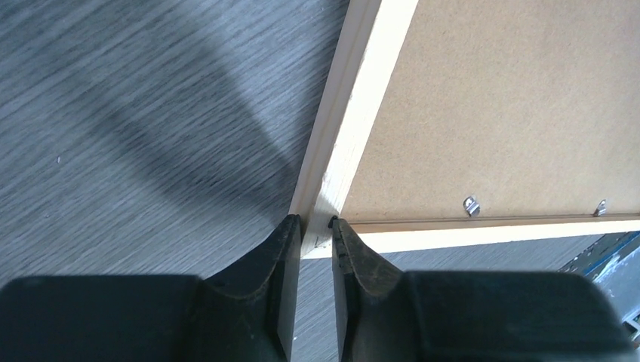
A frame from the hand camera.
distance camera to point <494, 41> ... 14.8 centimetres
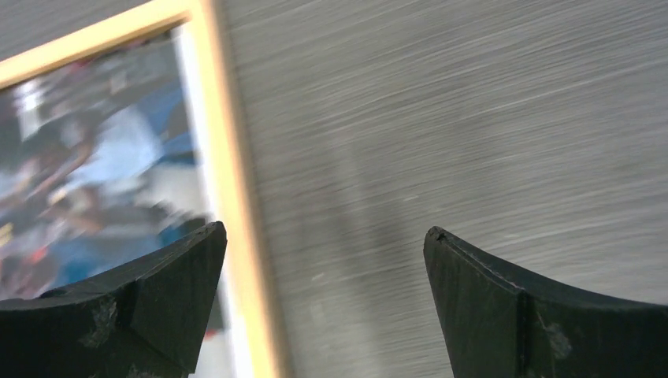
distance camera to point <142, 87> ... 29.4 centimetres
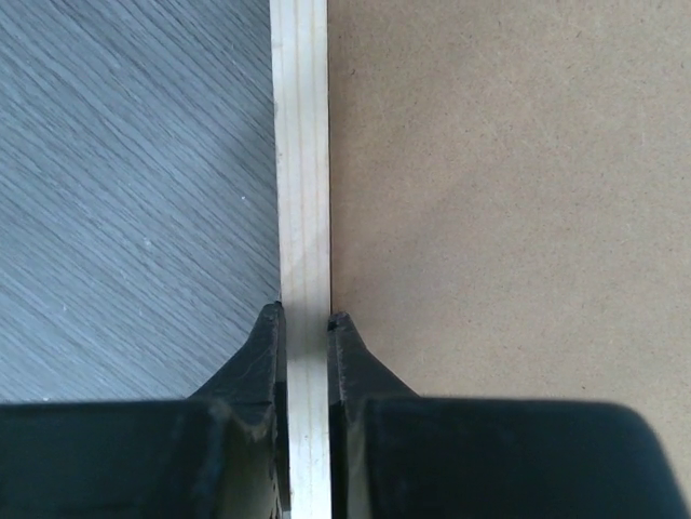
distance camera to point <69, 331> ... 16.1 centimetres
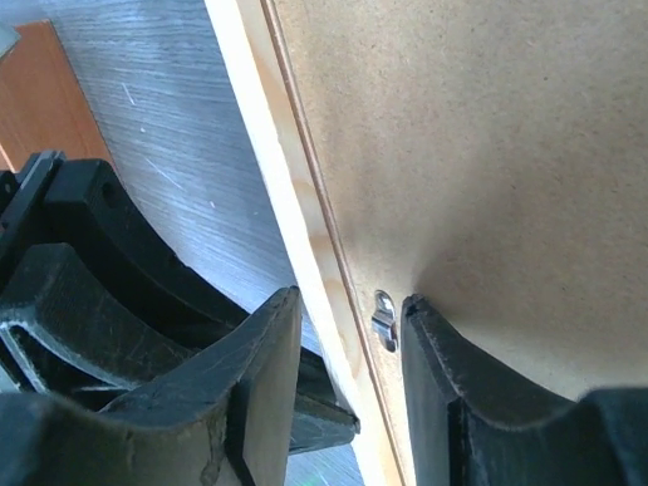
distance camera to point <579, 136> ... 8.8 centimetres
